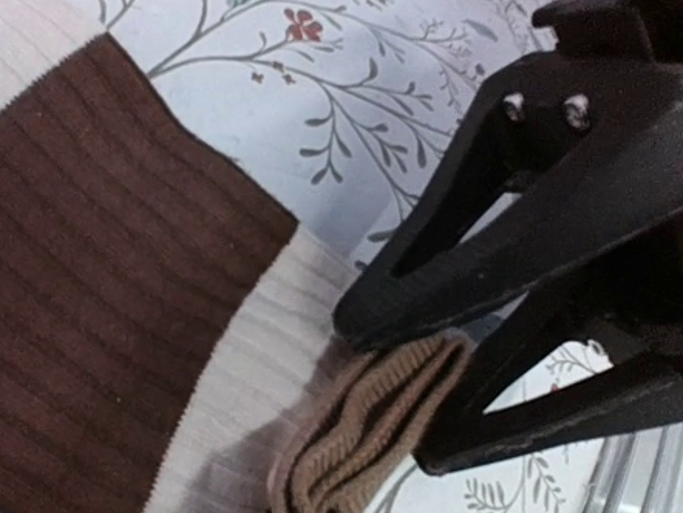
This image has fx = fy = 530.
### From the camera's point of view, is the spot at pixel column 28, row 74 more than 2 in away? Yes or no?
Yes.

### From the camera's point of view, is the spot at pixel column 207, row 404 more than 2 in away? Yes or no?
Yes.

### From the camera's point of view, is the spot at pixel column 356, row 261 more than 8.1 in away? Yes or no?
No.

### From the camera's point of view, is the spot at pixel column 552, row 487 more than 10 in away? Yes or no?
No.

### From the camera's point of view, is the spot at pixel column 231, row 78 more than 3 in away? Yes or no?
Yes.

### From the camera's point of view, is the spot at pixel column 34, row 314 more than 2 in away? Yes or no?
Yes.

